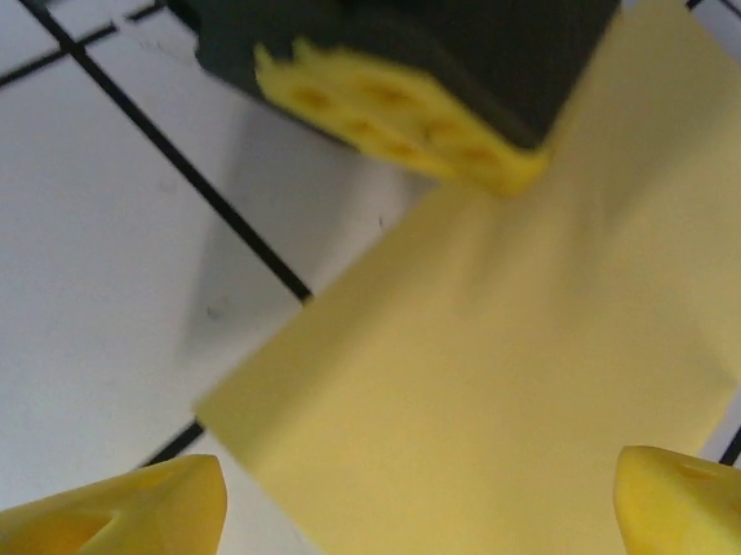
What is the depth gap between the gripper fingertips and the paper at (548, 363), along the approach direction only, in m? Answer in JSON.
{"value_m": 0.043}
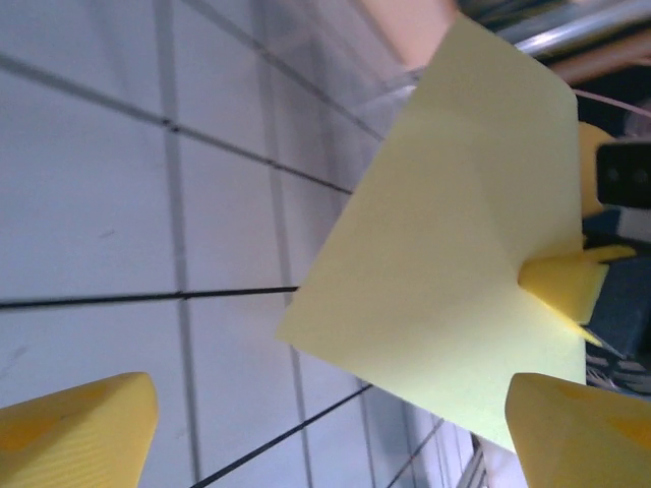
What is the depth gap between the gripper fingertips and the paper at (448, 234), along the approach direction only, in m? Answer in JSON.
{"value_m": 0.127}
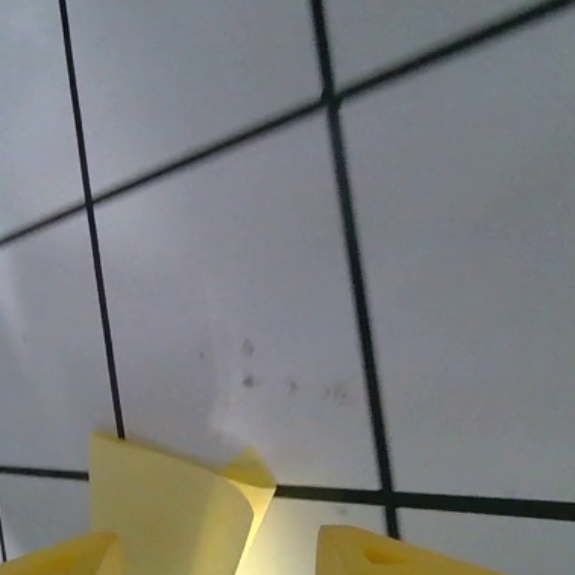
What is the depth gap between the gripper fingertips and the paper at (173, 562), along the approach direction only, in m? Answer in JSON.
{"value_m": 0.079}
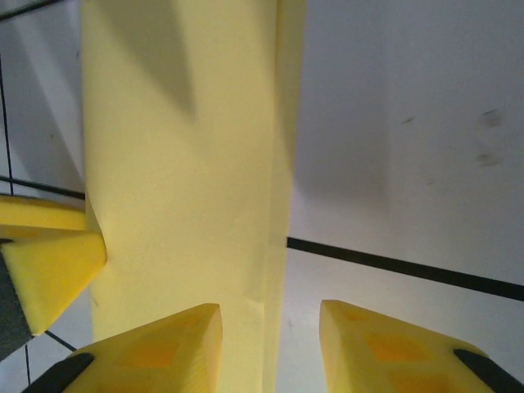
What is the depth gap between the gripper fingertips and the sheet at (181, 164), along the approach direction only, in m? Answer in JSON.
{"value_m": 0.056}
